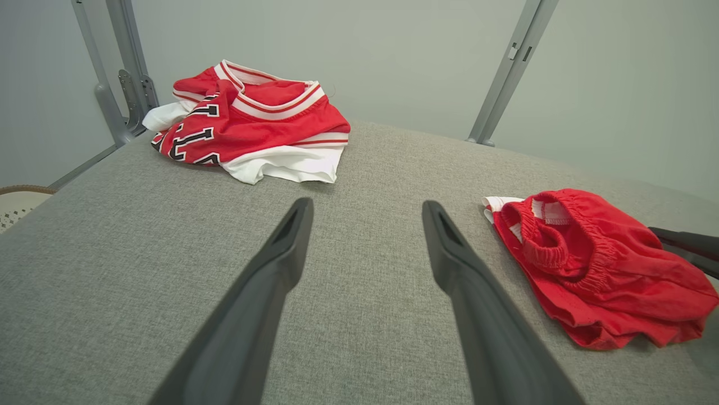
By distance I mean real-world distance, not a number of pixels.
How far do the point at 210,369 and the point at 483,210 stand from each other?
0.951 ft

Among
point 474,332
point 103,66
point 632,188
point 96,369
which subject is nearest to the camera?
point 474,332

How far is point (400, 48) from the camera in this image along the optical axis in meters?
0.609

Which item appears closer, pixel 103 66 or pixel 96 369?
pixel 96 369

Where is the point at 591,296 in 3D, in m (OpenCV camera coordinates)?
(0.180, 0.080, 0.201)

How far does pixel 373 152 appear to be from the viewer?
1.149ft

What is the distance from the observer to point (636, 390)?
174 millimetres

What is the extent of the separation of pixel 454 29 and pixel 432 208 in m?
0.627

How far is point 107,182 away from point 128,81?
612 millimetres

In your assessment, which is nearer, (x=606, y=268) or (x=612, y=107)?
(x=606, y=268)

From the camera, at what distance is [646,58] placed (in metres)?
0.578

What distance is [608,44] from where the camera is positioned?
1.890 feet

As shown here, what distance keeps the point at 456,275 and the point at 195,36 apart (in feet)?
2.573

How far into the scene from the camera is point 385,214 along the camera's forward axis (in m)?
0.263

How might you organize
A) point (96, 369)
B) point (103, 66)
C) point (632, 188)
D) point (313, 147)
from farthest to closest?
point (103, 66)
point (632, 188)
point (313, 147)
point (96, 369)

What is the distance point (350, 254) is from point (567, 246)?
18.2 centimetres

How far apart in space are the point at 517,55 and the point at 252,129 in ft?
2.097

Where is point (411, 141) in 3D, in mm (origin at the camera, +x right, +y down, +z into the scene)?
(78, -76, 401)

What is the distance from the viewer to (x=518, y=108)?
68.6 cm

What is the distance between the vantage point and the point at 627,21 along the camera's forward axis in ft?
1.786

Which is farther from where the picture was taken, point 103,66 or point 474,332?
point 103,66

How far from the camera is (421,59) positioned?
623 mm

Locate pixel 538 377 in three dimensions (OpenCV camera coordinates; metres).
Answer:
(0.037, 0.038, 0.054)
